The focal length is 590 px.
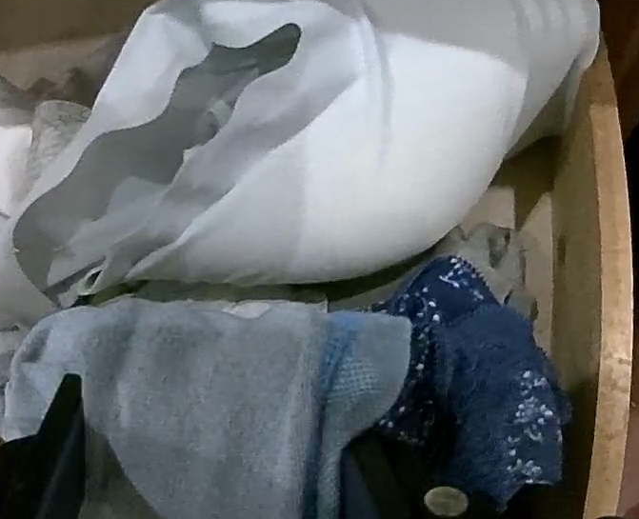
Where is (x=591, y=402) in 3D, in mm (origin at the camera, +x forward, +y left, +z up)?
(148, -77, -39)

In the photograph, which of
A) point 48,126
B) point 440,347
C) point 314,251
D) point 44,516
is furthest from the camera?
point 48,126

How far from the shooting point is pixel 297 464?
96 mm

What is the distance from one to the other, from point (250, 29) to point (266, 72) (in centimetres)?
1.2

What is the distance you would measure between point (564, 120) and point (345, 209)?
0.10 m

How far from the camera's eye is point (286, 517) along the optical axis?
0.10 m

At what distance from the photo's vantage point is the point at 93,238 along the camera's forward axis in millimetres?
149

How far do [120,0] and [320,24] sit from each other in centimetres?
20.7

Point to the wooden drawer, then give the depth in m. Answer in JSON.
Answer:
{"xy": [609, 242], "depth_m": 0.152}

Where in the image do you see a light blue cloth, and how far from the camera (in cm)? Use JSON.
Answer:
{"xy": [205, 423], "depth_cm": 10.2}

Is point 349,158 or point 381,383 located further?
point 349,158

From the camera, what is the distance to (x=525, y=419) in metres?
0.12

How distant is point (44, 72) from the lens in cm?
28.8

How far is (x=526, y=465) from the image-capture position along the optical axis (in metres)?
0.11

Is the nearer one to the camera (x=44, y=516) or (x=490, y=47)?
(x=44, y=516)

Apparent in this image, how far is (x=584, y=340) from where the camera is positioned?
165mm

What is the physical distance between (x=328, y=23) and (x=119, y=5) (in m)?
0.21

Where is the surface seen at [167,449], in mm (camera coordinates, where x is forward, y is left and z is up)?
(102, 27, -35)

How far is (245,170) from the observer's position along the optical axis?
14.3 centimetres
